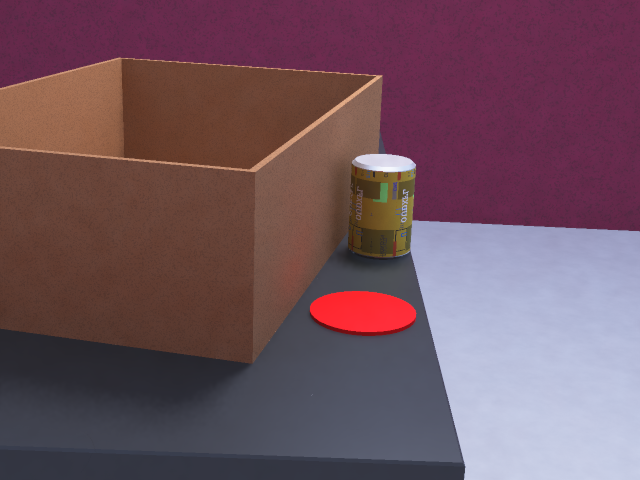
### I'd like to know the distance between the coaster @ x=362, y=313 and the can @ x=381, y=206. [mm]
approx. 182 mm

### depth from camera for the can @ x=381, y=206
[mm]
approx. 1051 mm

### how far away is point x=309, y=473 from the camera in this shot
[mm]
approx. 665 mm

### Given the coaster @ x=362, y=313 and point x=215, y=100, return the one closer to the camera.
the coaster @ x=362, y=313

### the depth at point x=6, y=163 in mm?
approx. 802 mm

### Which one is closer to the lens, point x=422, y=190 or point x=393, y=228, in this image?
point x=393, y=228

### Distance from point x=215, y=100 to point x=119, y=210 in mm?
approx. 606 mm

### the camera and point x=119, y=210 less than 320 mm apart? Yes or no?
no

